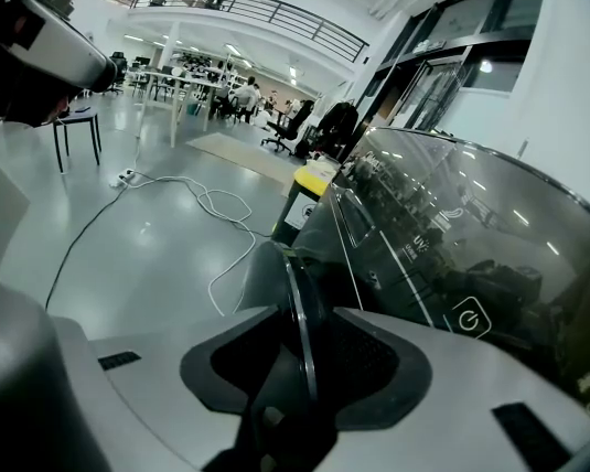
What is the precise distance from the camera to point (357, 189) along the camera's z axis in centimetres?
19.3

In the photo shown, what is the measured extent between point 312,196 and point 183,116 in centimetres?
334.4

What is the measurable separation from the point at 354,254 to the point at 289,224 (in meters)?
0.827

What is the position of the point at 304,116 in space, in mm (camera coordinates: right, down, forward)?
(161, -2233, 2684)

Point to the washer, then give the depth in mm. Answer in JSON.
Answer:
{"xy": [453, 248], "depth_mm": 68}

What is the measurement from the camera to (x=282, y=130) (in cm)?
280.5

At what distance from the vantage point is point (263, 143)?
297.6 cm

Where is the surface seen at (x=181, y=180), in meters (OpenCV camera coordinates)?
(-0.942, -0.446, 1.199)

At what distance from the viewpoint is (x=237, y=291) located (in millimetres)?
810

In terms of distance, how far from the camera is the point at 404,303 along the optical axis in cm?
8.6

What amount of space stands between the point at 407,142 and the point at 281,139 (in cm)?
388.2

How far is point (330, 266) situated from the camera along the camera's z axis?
0.169 m

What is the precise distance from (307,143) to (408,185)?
12.360ft

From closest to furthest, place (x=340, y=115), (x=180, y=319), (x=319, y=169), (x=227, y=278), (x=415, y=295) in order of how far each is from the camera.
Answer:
(x=415, y=295), (x=180, y=319), (x=227, y=278), (x=319, y=169), (x=340, y=115)

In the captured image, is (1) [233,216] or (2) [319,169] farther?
(1) [233,216]

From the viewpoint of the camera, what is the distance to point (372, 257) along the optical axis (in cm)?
12.8

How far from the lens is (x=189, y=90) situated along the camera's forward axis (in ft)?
5.440

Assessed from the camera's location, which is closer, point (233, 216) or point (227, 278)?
point (227, 278)

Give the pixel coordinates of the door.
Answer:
(297, 297)
